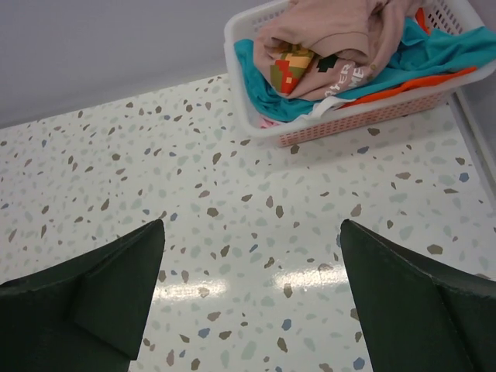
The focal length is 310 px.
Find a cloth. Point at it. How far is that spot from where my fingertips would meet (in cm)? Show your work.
Where the fingertips would meet: at (251, 227), depth ≈ 14.9 cm
Cloth: at (326, 46), depth ≈ 37.1 cm
Ahead = object depth − fingertip depth = 37.1 − 14.9 = 22.2 cm
Right of the fingertips ≈ 9.0 cm
Down from the fingertips ≈ -19.4 cm
Distance = √(ahead² + right² + down²) = √(22.2² + 9.0² + (-19.4)²) = 30.8 cm
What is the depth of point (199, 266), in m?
0.478
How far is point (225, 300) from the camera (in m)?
0.448
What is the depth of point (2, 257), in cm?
57.8
